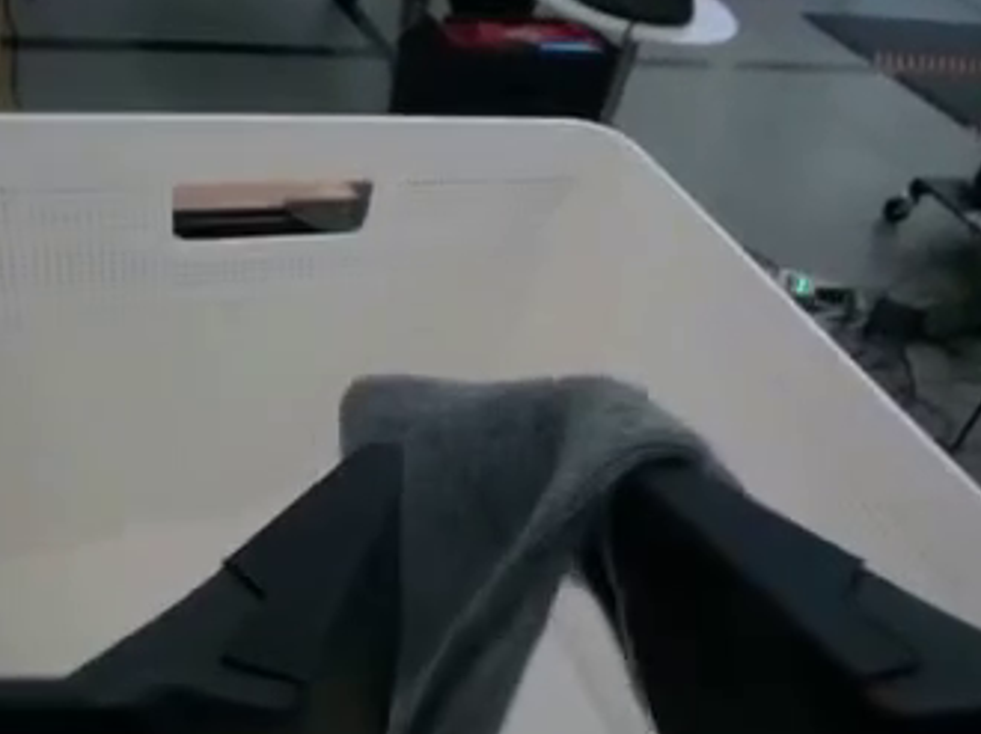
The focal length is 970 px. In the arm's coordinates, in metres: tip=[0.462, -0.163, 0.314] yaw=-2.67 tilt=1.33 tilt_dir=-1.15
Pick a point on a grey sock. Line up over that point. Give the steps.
Grey sock: pixel (500, 479)
Going straight down, the gripper lands at: (516, 484)
Offset right in the picture ≈ -0.001 m
Offset up in the picture ≈ 0.002 m
Picture right, in the arm's axes = (cos(yaw), sin(yaw)) = (cos(-2.67), sin(-2.67)) = (-0.891, -0.454)
Picture up, in the arm's axes = (-sin(yaw), cos(yaw)) = (0.454, -0.891)
Move = offset right · picture right + offset up · picture up = -0.001 · (-0.891, -0.454) + 0.002 · (0.454, -0.891) = (0.002, -0.001) m
New position = tip + move = (0.462, -0.163) + (0.002, -0.001) = (0.464, -0.164) m
Distance to move = √(0.002² + (-0.001)²) = 0.002 m
Lined up to begin with (within 0.02 m)? 0.002 < 0.02, so yes
